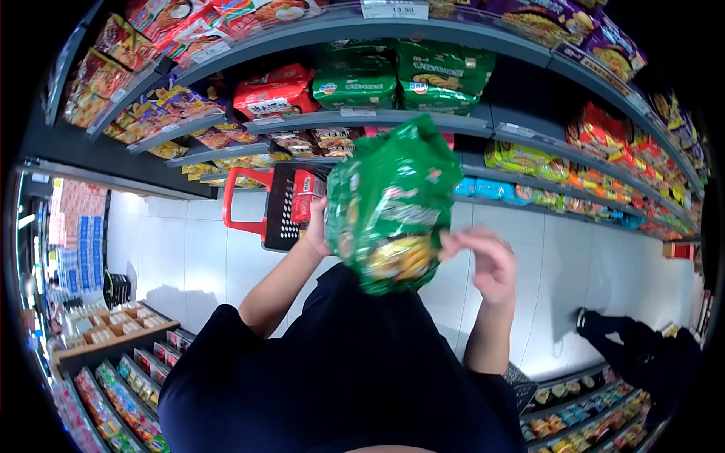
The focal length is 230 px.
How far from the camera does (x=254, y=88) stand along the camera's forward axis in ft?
1.713

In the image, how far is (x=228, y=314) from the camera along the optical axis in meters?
0.292

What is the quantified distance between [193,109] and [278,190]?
21.25 inches

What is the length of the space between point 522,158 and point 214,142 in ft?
4.132

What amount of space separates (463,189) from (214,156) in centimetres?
132.9

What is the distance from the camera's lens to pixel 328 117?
2.058ft

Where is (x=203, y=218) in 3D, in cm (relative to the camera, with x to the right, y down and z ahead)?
(-142.4, -15.3, 167.7)

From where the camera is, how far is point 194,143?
95.1 cm

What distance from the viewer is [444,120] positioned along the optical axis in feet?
1.828

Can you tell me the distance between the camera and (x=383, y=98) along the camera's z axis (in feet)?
1.597

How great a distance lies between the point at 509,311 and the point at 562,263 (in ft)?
5.878

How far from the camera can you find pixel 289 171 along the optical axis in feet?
3.377

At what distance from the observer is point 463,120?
1.820 ft

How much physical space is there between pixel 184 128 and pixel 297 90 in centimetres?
53.5

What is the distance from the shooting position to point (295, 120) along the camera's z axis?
646 millimetres

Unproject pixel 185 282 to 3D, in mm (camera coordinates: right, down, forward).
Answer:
(-1737, 456, 1711)

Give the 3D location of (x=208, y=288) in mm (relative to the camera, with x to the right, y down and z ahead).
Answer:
(-1396, 471, 1679)
